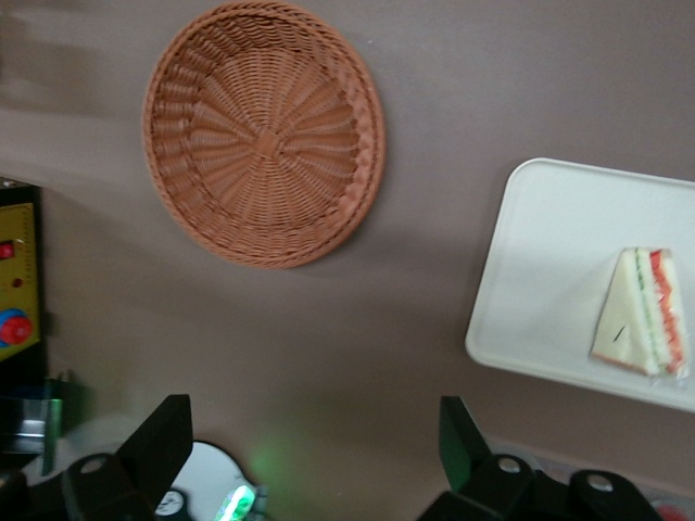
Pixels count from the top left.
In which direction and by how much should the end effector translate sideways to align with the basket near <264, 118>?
Left by 9.0 centimeters.
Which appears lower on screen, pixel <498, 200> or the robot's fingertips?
The robot's fingertips.
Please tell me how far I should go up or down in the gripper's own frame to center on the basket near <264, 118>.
Up by 17.0 centimeters.
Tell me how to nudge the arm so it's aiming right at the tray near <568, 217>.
Right by 26.6 centimeters / up by 5.4 centimeters.
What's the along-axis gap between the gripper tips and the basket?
Approximately 37.9 centimeters.
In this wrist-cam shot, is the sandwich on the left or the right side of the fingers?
Right.
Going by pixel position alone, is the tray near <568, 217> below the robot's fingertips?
No.
